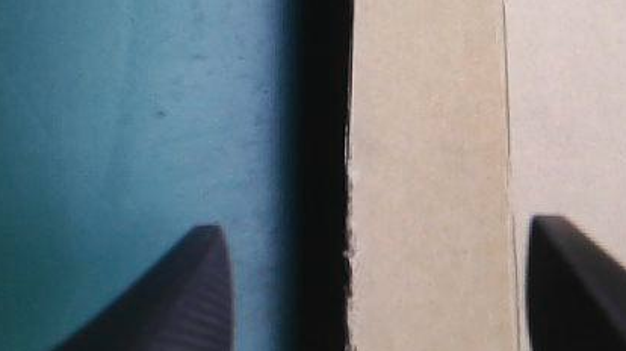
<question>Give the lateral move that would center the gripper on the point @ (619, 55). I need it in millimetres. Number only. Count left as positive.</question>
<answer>-119</answer>
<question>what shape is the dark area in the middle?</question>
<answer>it's a long, straight vertical strip.</answer>
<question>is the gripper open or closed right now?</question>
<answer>it's open, with its two fingers spread well apart.</answer>
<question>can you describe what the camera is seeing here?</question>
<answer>it's a close-up with a blue-green surface on the left and a tan, cardboard-looking surface on the right, with a dark strip running between them. a thin line runs down the tan part, and two blurry dark gripper fingers poke in at the bottom corners.</answer>
